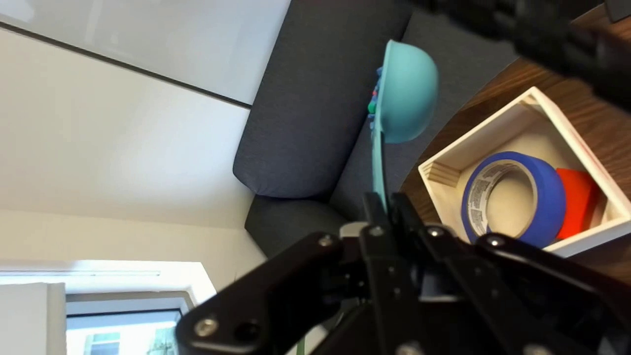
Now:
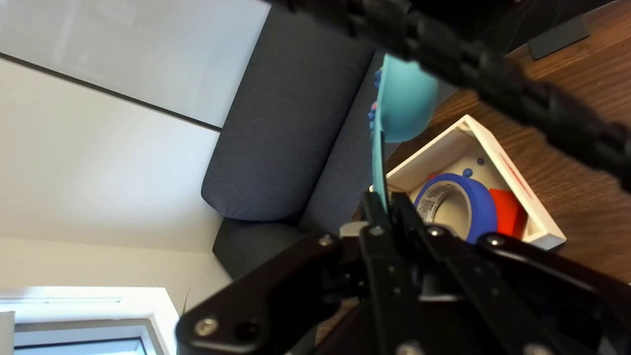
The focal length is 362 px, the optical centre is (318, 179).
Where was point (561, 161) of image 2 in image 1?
out of view
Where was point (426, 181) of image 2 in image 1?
[481, 159]
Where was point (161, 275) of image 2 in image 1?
[196, 251]
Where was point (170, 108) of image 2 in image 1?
[200, 86]
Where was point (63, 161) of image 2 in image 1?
[101, 140]
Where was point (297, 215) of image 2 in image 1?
[327, 192]
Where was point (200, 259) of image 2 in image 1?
[233, 235]
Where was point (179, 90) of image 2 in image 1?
[209, 67]
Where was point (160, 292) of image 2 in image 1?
[197, 266]
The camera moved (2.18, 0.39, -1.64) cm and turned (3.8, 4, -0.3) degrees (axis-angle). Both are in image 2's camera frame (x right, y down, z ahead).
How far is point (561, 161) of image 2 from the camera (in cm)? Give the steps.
Match in image 1: out of view, so can't triangulate
Depth by eye ~ 33.8 cm
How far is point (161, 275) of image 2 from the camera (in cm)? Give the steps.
Match in image 1: (196, 251)
Lens distortion: small
With the camera's turn undone = (196, 251) rotated by (-3.8, -4, 0.3) degrees = (164, 278)
Parallax in x = 164 - 161 = 3 px, too small to triangulate
Depth by eye ~ 141.5 cm
